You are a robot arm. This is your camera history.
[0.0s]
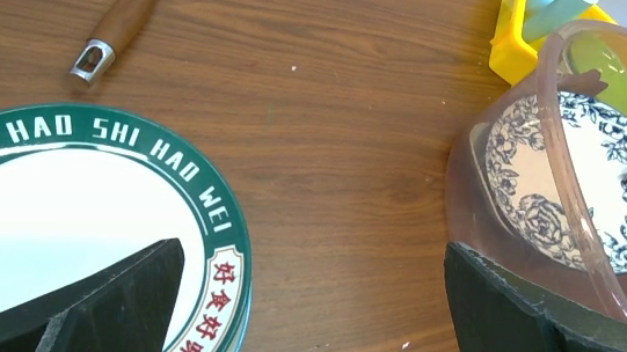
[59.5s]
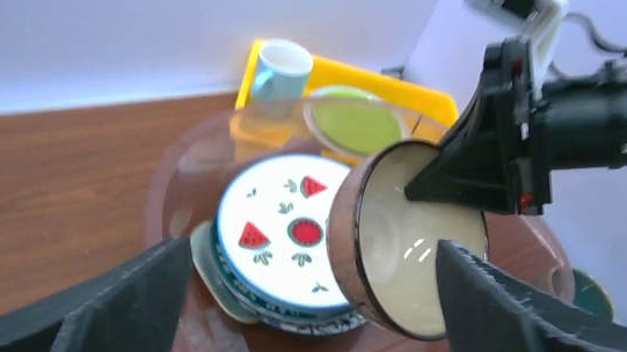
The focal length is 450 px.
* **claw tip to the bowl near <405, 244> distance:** 0.199 metres
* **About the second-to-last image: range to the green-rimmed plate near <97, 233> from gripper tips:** 0.192 metres
